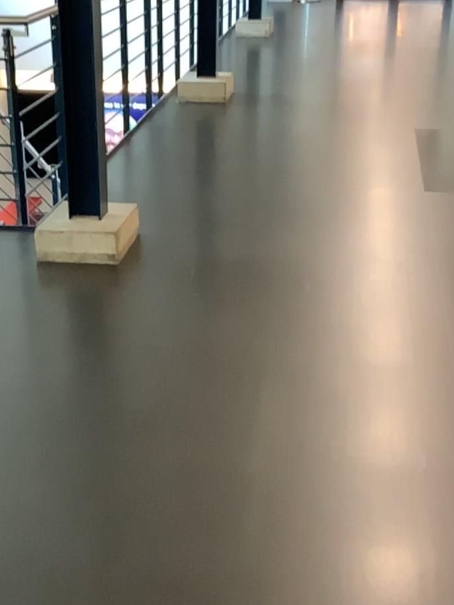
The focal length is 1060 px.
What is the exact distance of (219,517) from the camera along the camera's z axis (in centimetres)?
276

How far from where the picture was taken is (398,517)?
2793 mm

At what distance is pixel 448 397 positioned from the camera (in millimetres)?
3471

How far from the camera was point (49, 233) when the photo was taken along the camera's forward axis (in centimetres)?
482

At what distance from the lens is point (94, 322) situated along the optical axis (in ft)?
13.2

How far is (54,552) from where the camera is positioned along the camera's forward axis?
260 cm

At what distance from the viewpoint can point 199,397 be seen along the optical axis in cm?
344

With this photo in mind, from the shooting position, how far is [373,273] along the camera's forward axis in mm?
4544
